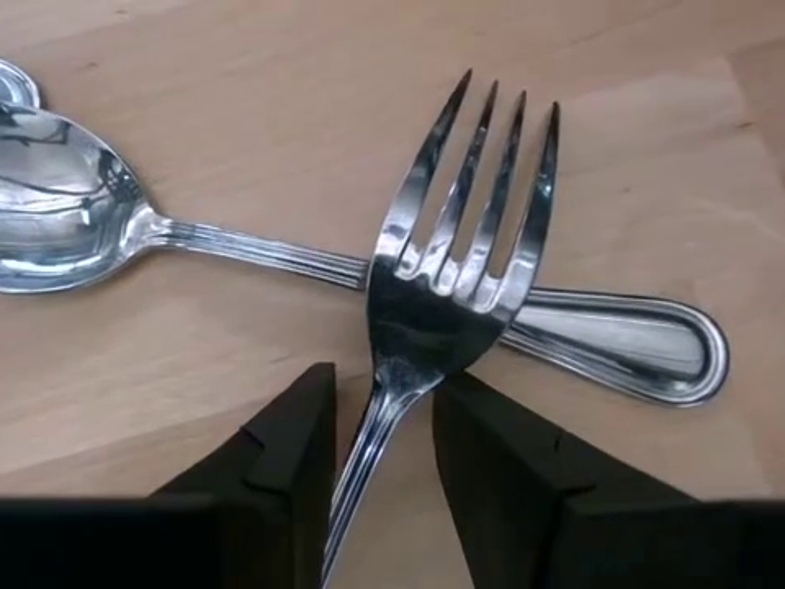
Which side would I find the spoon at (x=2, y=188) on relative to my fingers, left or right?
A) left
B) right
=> A) left
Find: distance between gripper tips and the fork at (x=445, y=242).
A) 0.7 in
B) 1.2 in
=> B) 1.2 in
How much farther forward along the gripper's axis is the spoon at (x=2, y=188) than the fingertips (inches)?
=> 0.6 in.
